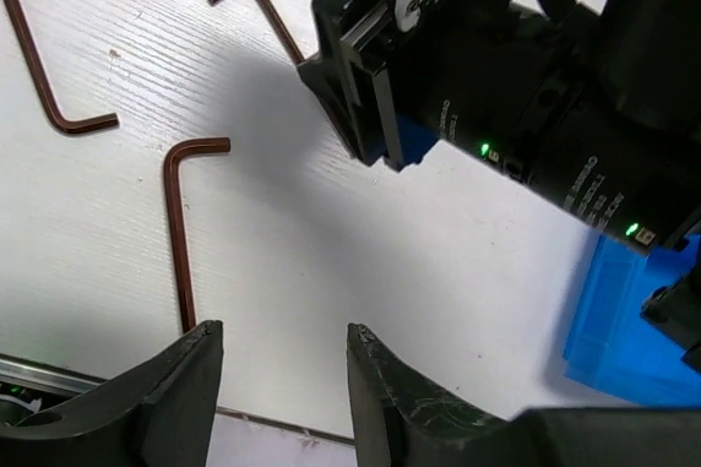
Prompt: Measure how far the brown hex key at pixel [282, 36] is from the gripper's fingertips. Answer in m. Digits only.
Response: 0.257

